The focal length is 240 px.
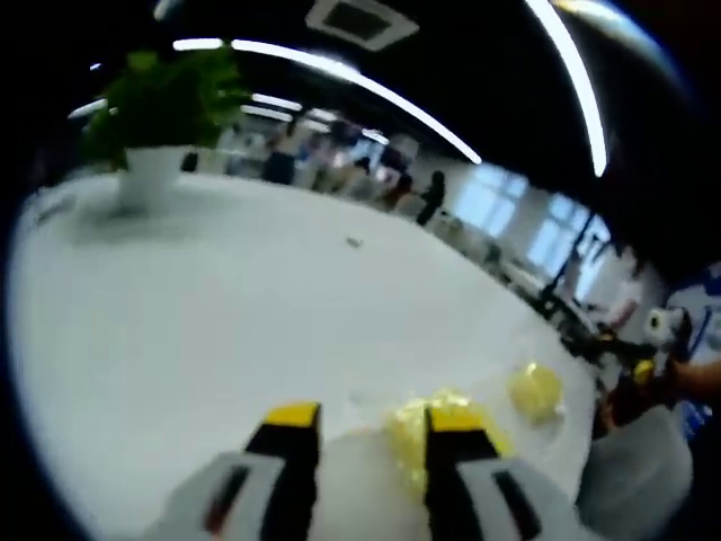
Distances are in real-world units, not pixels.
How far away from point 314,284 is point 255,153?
2866 millimetres

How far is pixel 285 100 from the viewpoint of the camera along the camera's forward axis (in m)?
3.56

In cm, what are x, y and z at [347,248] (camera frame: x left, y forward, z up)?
(5.1, 46.3, 9.0)

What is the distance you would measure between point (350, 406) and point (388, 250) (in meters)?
0.44

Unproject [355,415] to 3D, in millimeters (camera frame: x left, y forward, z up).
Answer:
(13, 160, -91)

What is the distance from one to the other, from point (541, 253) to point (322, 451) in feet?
14.53

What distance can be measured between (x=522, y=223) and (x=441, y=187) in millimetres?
1847

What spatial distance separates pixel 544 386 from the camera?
8.61 inches

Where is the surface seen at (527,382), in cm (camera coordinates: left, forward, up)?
(-18.7, 22.7, -10.7)

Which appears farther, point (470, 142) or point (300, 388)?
point (470, 142)

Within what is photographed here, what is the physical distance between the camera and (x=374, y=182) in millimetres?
2525

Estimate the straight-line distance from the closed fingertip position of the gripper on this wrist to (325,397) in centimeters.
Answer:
5.9

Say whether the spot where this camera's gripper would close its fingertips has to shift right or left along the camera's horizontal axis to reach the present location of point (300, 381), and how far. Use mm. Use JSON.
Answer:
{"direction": "left", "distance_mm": 54}

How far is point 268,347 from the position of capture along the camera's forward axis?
18.1 centimetres

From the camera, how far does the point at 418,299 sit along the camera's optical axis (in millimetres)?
389

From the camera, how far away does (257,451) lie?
0.203ft

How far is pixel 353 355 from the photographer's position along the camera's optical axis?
217mm

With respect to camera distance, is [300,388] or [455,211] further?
[455,211]

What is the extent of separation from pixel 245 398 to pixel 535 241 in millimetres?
4524

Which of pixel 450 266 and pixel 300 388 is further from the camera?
pixel 450 266

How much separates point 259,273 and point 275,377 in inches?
5.99

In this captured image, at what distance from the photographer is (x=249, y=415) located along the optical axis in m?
0.12

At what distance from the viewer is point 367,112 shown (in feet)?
14.17

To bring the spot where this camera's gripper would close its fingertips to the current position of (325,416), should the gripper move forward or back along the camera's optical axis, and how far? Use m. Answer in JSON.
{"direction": "forward", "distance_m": 0.025}

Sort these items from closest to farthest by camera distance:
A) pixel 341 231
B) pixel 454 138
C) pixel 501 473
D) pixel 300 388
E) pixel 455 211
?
pixel 501 473, pixel 300 388, pixel 341 231, pixel 454 138, pixel 455 211

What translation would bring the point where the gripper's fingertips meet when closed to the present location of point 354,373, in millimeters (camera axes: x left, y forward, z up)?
(14, 73, -19)

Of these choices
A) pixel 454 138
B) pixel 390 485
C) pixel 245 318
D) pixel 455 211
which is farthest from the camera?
pixel 455 211
